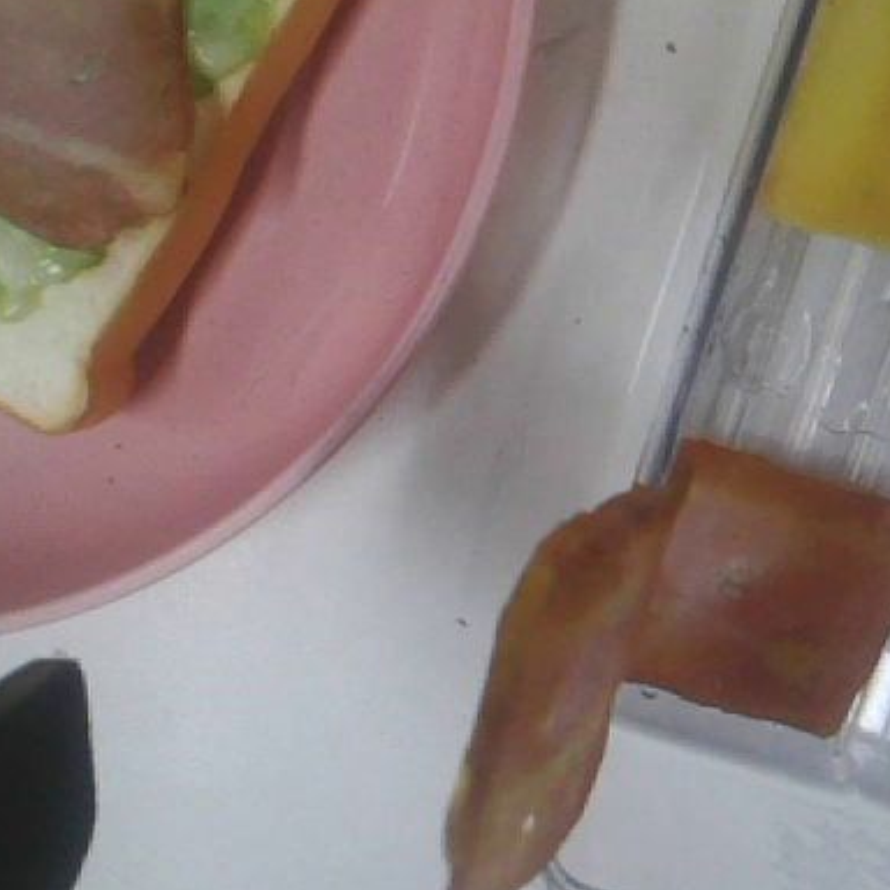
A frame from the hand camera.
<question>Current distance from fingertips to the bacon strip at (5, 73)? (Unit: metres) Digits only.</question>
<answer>0.118</answer>
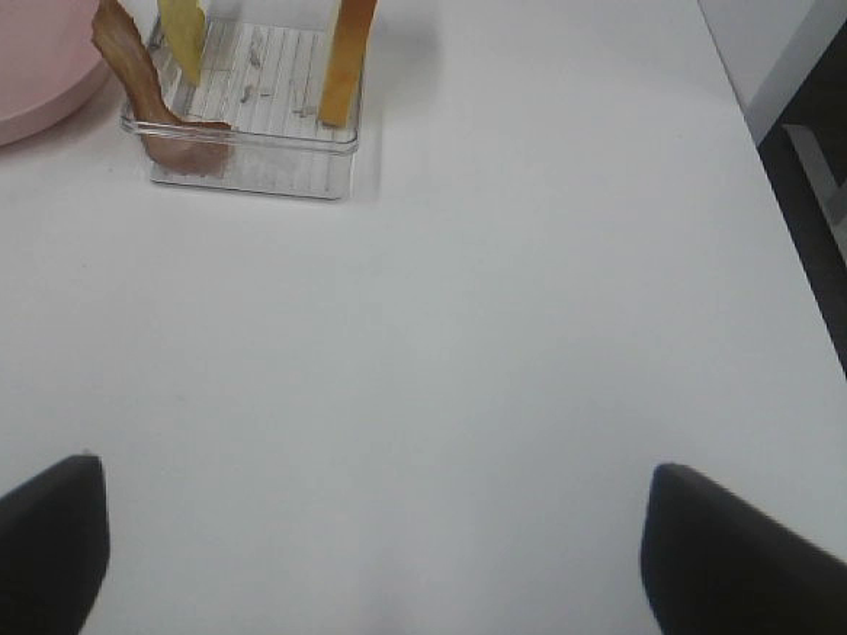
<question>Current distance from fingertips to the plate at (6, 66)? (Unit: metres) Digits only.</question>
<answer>0.444</answer>
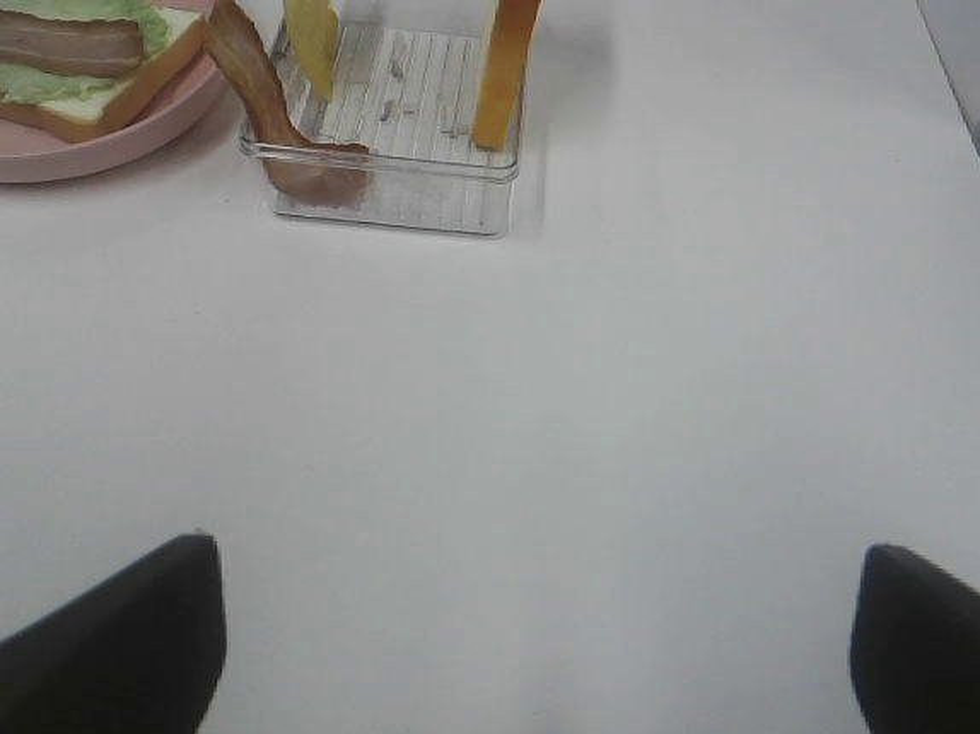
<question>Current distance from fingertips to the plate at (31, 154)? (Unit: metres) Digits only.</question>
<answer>0.403</answer>
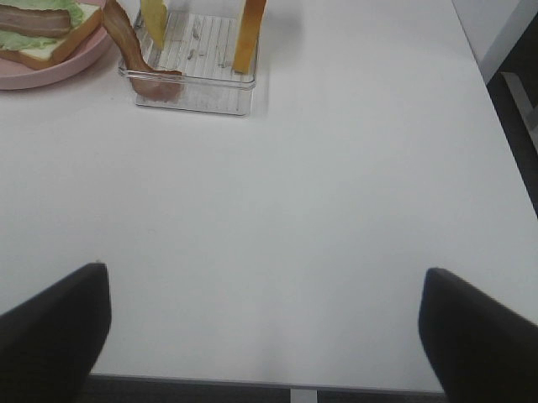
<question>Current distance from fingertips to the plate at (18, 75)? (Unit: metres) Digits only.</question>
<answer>0.401</answer>
